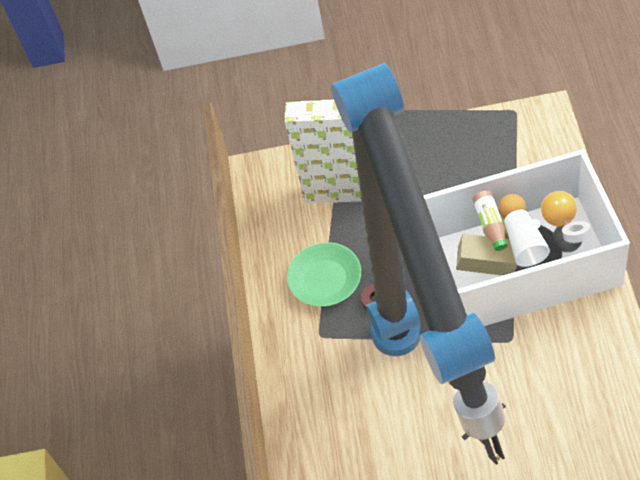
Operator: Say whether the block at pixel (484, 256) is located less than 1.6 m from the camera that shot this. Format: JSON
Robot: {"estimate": false}
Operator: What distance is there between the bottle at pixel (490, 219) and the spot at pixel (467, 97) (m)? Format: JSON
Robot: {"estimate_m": 1.59}
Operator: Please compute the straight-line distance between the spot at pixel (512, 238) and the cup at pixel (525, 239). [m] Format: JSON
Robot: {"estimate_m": 0.04}
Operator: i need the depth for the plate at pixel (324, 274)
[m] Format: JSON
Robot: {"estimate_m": 2.84}
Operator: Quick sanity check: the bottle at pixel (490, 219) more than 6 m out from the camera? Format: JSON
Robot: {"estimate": false}
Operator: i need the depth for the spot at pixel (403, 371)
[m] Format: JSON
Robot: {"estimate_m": 2.68}
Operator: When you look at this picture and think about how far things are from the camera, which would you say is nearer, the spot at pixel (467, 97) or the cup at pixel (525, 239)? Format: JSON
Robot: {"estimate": "cup at pixel (525, 239)"}
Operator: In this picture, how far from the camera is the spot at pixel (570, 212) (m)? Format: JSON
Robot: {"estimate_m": 2.68}
